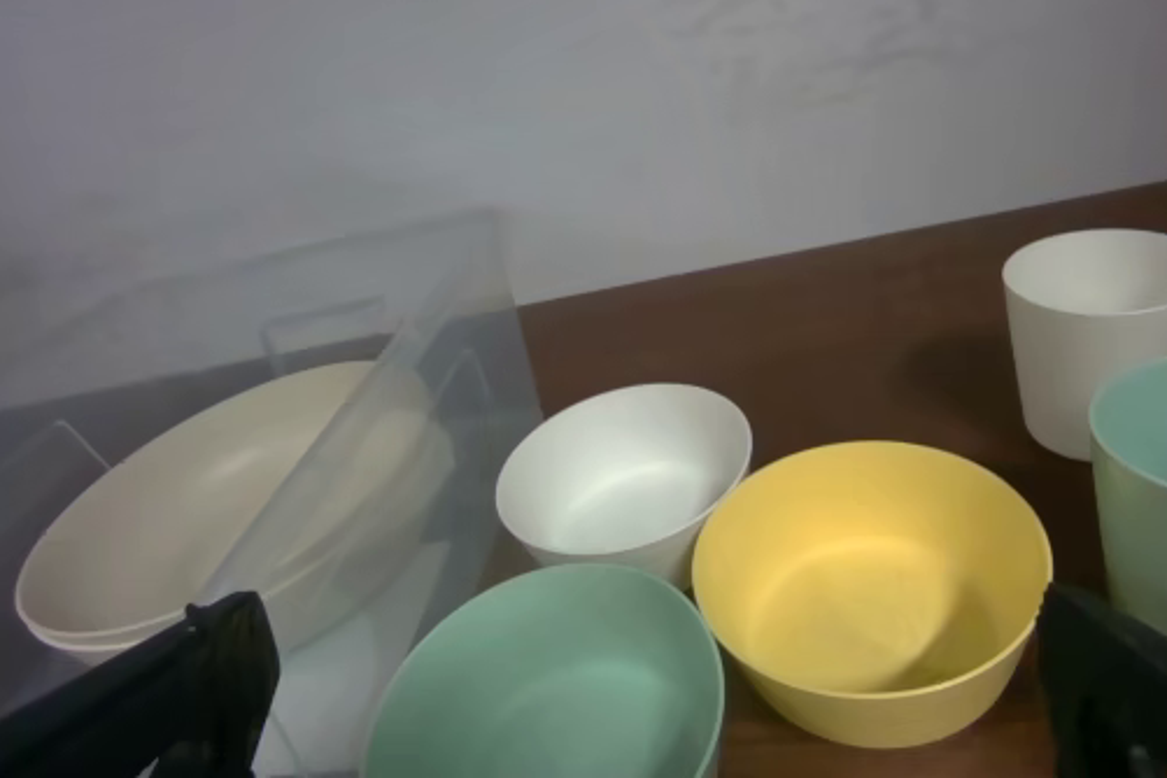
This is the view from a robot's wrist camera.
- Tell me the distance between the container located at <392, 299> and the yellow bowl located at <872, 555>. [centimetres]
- around 29.6 centimetres
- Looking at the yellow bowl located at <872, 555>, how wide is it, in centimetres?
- around 11.7 centimetres
